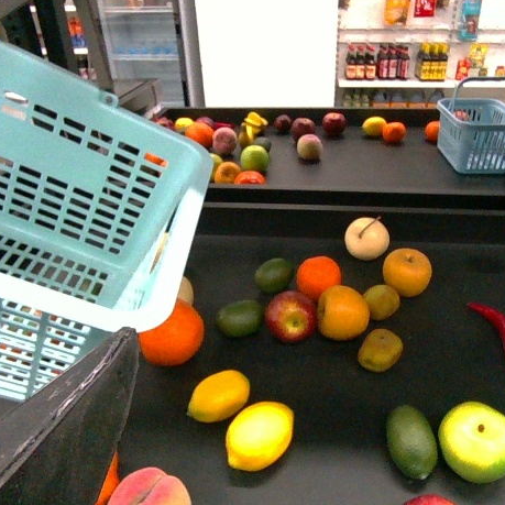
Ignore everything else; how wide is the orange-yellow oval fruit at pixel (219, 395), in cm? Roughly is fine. Close to 6 cm.
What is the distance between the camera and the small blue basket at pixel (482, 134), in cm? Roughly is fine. I'd say 127 cm.
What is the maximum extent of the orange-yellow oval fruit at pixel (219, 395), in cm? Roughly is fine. Probably 9 cm.
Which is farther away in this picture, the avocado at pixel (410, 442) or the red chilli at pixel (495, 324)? It's the red chilli.
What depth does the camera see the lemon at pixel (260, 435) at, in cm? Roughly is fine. Roughly 51 cm.
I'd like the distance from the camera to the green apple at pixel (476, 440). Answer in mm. 484 mm from the camera.
